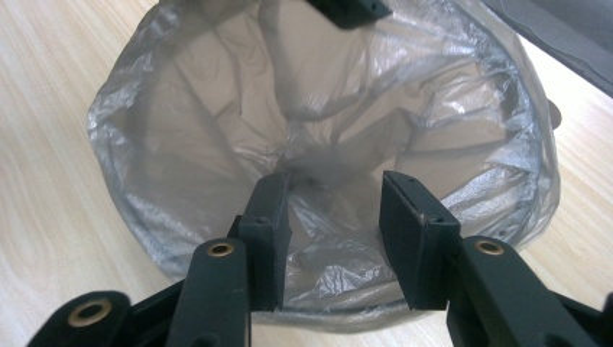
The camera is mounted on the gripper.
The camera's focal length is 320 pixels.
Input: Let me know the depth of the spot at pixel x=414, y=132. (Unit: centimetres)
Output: 15.2 centimetres.
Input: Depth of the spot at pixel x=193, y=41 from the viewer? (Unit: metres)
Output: 0.158 metres.
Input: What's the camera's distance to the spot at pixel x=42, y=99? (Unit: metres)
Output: 0.307 metres.
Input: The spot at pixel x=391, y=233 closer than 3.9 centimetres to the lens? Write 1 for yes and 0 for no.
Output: 0
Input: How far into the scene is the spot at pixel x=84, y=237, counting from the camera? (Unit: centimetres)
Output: 25.1 centimetres.
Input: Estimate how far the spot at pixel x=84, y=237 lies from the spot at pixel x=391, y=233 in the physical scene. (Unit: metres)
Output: 0.261 metres.
